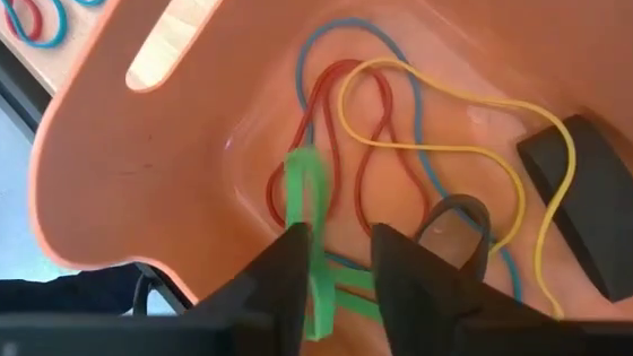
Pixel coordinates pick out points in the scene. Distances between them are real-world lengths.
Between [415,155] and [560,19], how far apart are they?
0.064 meters

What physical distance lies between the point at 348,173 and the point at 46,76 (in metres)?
0.169

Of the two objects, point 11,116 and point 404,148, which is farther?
point 11,116

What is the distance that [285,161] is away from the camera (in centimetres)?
14.9

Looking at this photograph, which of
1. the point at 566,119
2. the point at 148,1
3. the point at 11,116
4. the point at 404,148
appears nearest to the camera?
the point at 148,1

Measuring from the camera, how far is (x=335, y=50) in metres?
0.142

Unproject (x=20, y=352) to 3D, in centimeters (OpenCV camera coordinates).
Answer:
(-2.9, 1.7, 3.4)

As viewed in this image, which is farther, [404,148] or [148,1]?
[404,148]

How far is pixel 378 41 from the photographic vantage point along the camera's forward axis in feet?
0.450

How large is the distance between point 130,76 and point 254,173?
0.263 feet

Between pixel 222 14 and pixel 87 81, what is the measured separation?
0.041 metres

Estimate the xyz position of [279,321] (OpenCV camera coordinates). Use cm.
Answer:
(-0.5, 2.1, 5.4)

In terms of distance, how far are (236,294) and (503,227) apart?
109 mm

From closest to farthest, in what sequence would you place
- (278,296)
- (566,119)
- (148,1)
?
(278,296)
(148,1)
(566,119)

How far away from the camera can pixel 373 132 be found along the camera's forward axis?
0.143 m

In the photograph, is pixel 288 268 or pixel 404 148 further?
pixel 404 148

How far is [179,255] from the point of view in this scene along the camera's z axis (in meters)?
0.127

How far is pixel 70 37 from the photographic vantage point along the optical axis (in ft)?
0.593

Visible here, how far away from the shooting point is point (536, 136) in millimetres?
121

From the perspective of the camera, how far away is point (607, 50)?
0.122 metres

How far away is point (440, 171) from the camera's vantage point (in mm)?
138

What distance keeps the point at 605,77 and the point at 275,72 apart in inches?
4.49

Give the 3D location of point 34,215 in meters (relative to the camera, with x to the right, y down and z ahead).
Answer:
(-0.075, 0.010, 0.095)
